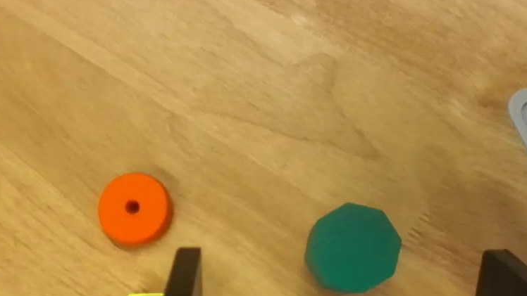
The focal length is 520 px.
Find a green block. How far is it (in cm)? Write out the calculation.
Position in the image: (354, 249)
Opposite edges: (329, 212), (375, 287)
Size in pixels = sqrt((375 - 329)^2 + (287 - 212)^2) = 88 px
Real size: about 3.7 cm
Depth = focal length * real size / size in pixels = 520 * 3.7 / 88 = 21.9 cm
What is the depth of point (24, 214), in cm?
27.3
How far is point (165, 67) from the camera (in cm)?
28.2
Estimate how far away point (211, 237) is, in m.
0.266
